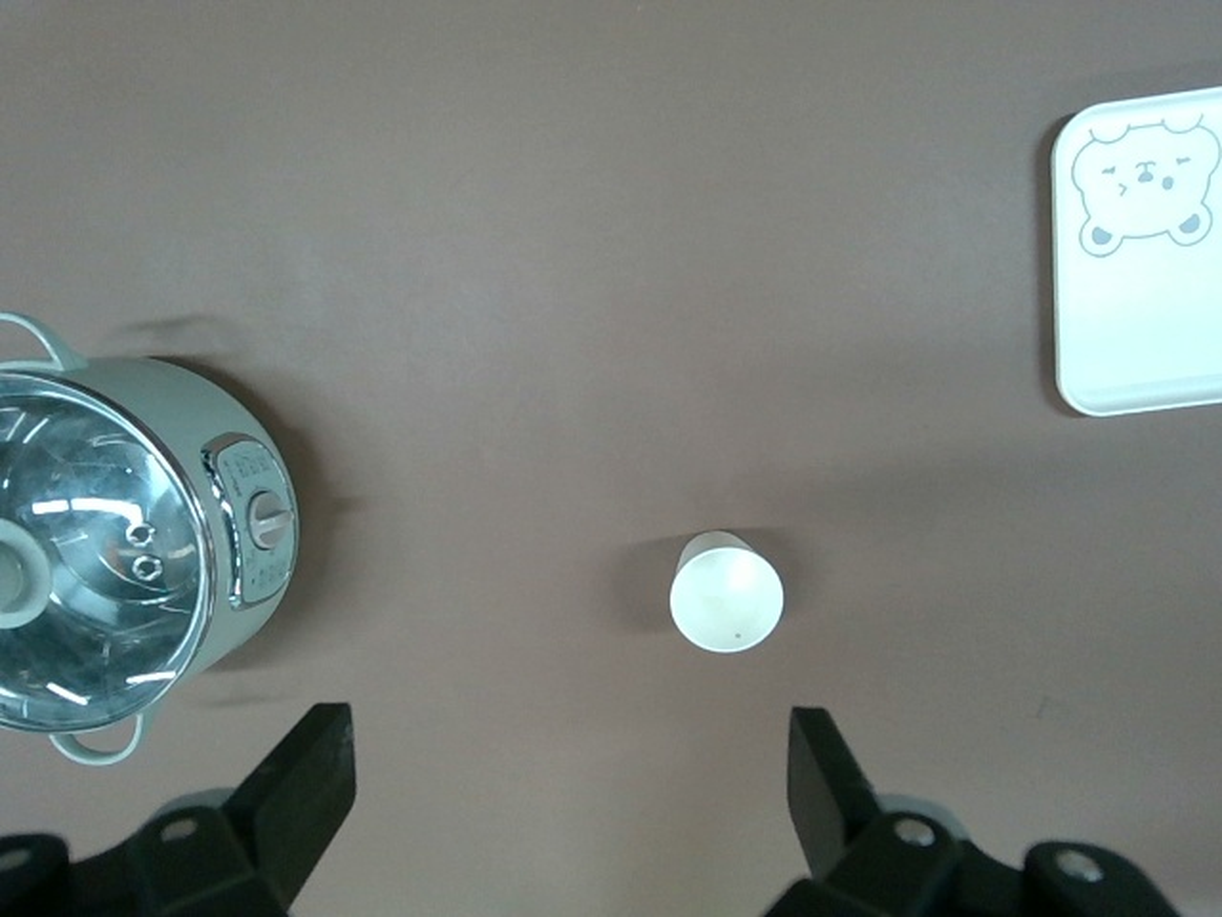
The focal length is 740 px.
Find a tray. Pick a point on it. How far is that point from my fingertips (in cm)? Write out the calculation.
Where the fingertips would meet: at (570, 746), depth ≈ 16.4 cm
Tray: at (1135, 163), depth ≈ 52.6 cm
Forward = object depth - fingertip depth = 52.6 - 16.4 = 36.2 cm
Right of the fingertips ≈ 38.2 cm
Down from the fingertips ≈ -28.0 cm
Distance = √(forward² + right² + down²) = √(36.2² + 38.2² + (-28.0)²) = 59.6 cm
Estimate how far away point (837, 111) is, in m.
0.53
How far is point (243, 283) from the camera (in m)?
0.57
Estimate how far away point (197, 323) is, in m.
0.58
